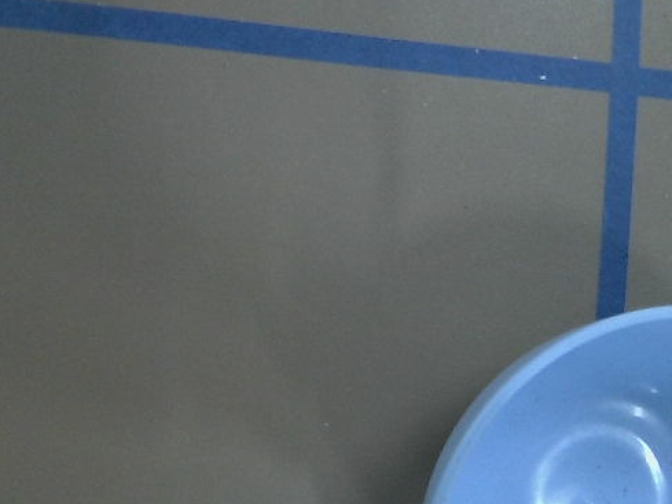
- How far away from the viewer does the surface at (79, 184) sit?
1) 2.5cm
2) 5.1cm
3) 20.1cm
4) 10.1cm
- 3
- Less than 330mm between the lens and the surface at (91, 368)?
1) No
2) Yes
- 2
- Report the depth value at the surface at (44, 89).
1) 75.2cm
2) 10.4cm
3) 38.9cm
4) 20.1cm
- 4
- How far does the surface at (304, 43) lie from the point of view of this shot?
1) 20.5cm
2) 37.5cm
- 1
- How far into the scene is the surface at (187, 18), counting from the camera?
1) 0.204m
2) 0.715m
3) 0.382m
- 1
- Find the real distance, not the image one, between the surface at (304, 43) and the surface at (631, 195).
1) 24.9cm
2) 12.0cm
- 2
